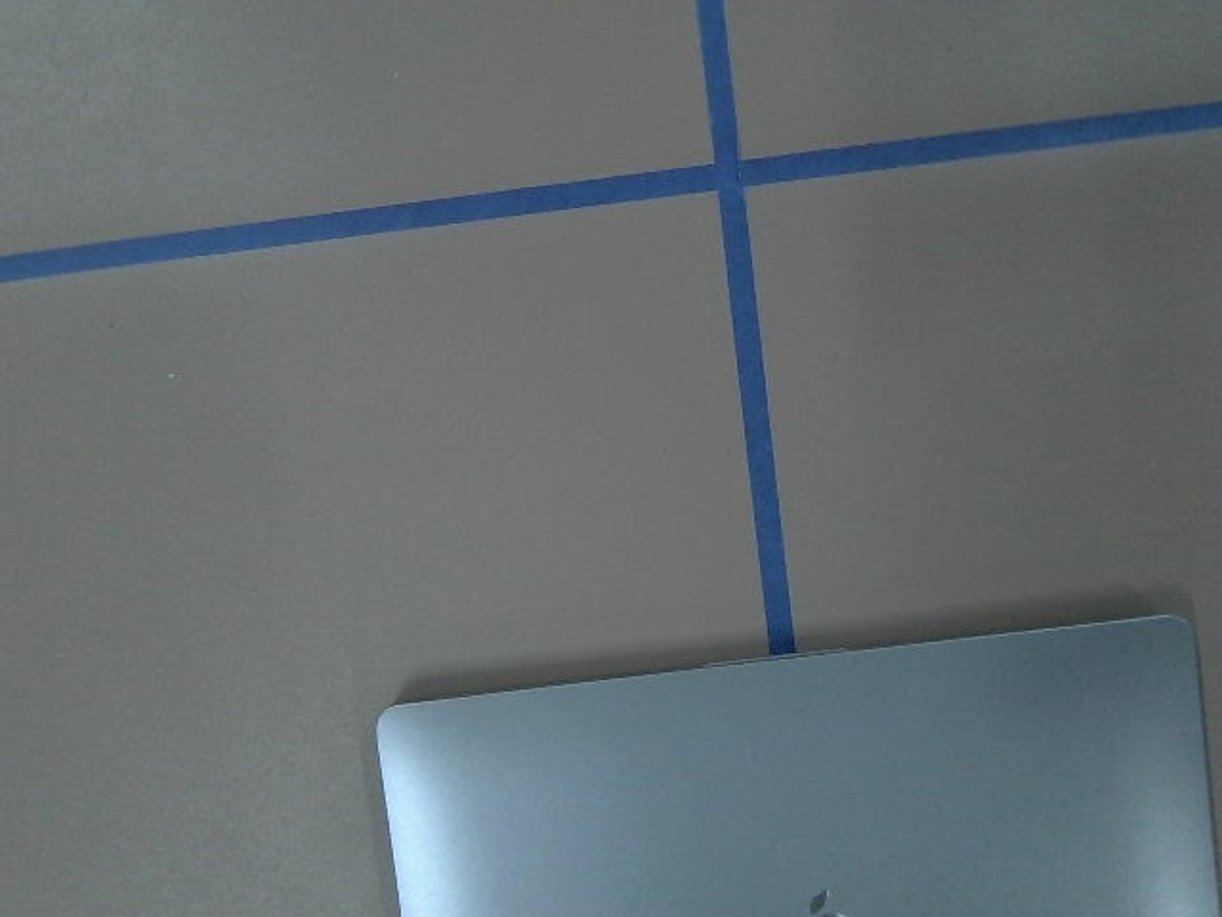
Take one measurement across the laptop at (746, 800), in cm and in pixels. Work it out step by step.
Actual size ≈ 30.0 cm
Endpoints: (390, 829), (1205, 765)
Size in pixels = √((1205 - 390)² + (829 - 765)²) = 818 px
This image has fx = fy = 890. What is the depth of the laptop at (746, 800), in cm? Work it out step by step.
Distance from the camera = focal length × actual size / size in pixels = 890 × 30.0 / 818 = 32.6 cm
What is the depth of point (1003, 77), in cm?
32.5
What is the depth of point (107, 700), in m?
0.342
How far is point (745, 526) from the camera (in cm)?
33.2
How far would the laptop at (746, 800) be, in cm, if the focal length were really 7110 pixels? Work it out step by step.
Distance from the camera = focal length × actual size / size in pixels = 7110 × 30.0 / 818 = 260.8 cm
